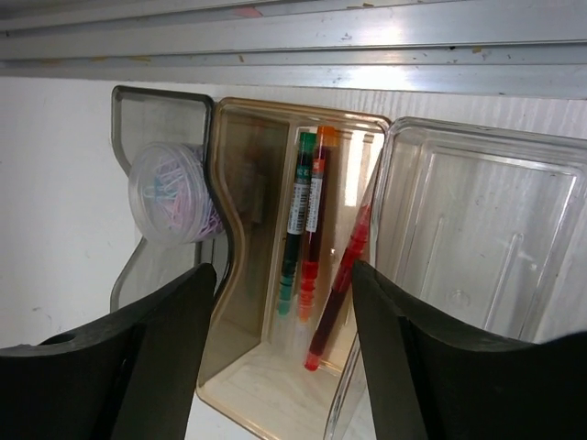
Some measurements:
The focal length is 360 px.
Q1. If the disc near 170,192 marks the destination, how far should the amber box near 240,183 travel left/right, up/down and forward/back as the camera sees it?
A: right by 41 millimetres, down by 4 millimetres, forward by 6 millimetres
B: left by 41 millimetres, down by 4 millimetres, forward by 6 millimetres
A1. B

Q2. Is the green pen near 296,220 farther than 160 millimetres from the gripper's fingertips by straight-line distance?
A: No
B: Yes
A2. A

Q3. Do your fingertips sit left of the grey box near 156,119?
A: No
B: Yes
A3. A

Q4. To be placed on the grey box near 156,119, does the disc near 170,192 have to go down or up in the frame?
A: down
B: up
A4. B

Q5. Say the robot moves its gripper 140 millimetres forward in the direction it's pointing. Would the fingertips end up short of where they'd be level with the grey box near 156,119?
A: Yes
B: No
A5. B

